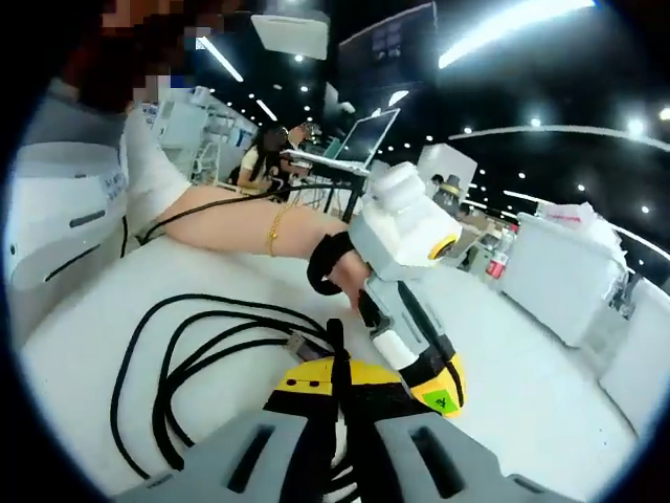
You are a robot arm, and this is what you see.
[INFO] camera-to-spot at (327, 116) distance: 136 cm
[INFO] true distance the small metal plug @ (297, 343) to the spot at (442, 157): 502 cm
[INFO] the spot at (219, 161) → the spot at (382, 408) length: 202 cm
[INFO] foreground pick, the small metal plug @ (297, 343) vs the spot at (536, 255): the small metal plug @ (297, 343)
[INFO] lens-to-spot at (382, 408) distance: 6 cm
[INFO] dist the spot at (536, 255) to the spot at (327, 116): 148 cm
